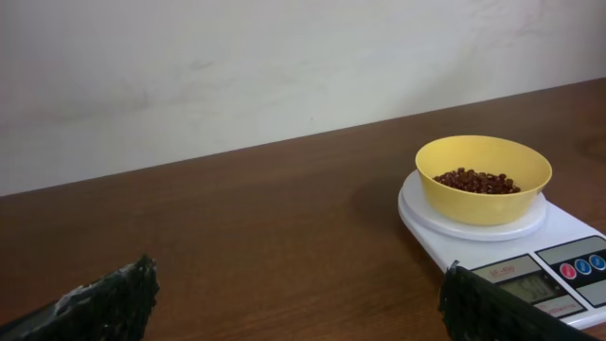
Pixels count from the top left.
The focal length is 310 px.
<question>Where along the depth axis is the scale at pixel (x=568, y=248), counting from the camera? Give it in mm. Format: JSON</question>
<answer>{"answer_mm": 277}</answer>
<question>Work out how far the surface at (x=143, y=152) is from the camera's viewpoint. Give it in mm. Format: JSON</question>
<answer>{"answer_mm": 585}</answer>
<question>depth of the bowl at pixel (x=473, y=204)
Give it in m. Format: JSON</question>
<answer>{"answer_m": 0.272}</answer>
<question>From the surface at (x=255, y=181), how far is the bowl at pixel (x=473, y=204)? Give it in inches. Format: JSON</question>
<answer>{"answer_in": 12.7}</answer>
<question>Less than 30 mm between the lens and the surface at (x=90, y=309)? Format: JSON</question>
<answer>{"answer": false}</answer>
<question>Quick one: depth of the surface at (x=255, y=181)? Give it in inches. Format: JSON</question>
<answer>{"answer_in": 19.7}</answer>
